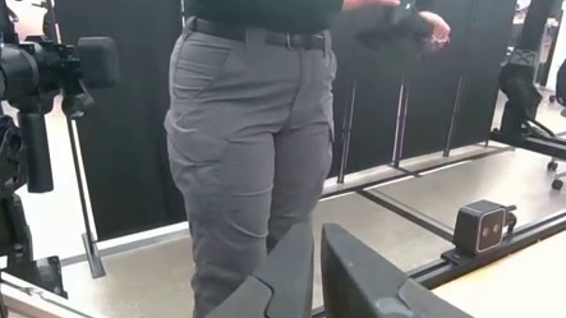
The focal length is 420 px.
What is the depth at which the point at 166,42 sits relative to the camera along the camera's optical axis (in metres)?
1.465

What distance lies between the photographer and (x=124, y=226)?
160.0 centimetres

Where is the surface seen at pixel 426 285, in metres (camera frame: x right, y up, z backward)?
(0.137, -0.122, -0.395)

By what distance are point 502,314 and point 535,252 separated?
0.447ft

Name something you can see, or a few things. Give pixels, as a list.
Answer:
- person (256, 106)

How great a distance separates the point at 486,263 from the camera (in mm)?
441

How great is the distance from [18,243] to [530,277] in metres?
0.529

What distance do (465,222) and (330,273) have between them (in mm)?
414

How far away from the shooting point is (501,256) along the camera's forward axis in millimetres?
458

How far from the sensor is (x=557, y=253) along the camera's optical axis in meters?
0.440

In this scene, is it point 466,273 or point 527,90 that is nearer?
point 466,273

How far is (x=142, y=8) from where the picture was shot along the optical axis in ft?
4.588

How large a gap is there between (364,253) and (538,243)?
1.574ft

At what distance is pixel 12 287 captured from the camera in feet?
0.731

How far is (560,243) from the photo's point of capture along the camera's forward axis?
46.2 centimetres

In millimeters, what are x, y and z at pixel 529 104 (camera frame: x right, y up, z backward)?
(510, 113, -874)
